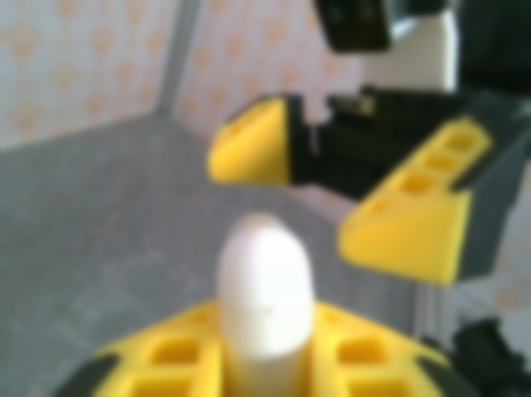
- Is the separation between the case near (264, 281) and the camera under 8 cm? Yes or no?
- Yes
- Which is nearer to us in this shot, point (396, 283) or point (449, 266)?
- Point (449, 266)
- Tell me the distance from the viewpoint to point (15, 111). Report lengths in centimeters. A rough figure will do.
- 52 cm
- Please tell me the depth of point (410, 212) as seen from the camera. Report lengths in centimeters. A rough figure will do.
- 10 cm
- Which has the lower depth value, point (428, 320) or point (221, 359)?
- Point (221, 359)
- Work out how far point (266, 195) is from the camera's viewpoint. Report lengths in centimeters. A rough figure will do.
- 70 cm
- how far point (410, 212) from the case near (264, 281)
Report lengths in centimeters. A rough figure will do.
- 6 cm
